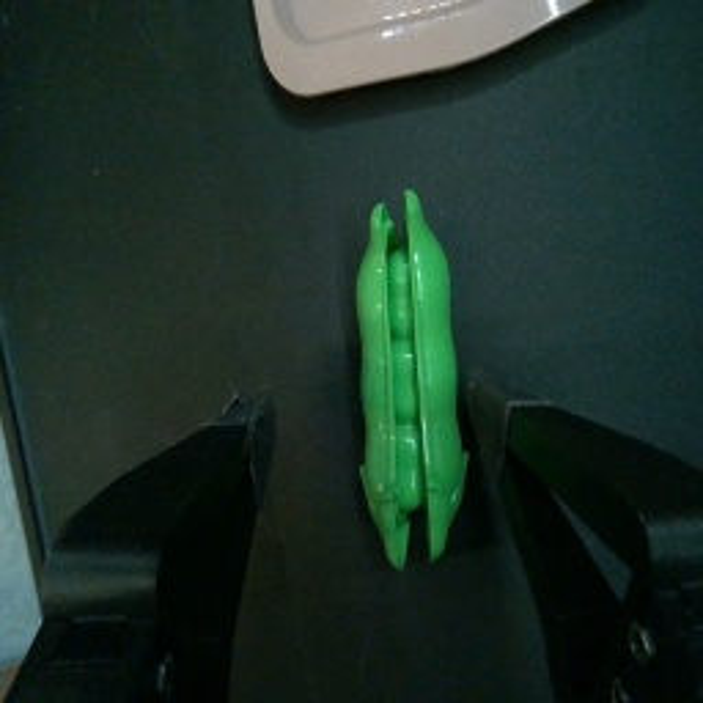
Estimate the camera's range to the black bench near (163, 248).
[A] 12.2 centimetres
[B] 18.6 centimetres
[B] 18.6 centimetres

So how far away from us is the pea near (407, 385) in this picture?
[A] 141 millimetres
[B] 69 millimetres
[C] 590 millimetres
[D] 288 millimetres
[A] 141 millimetres

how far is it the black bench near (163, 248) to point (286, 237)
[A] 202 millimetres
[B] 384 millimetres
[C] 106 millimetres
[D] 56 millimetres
[D] 56 millimetres

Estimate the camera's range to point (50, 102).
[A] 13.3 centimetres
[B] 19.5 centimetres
[B] 19.5 centimetres

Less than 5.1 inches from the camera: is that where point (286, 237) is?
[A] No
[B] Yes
[A] No

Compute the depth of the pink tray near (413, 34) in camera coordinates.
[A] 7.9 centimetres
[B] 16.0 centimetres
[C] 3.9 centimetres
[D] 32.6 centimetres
[B] 16.0 centimetres

